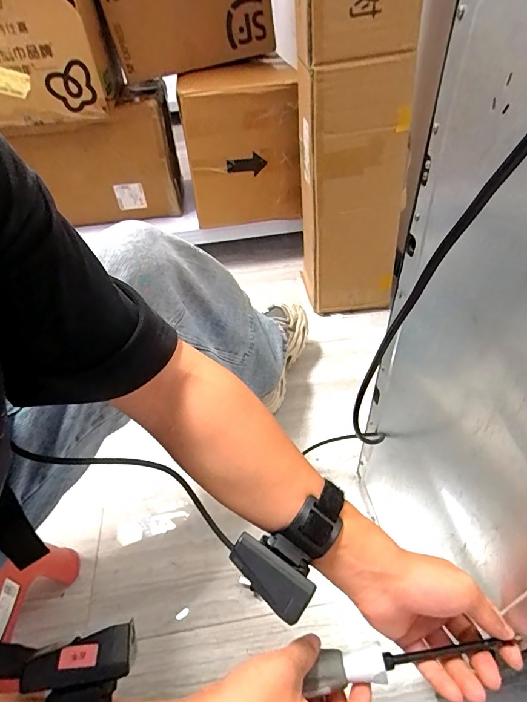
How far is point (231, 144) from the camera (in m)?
0.993
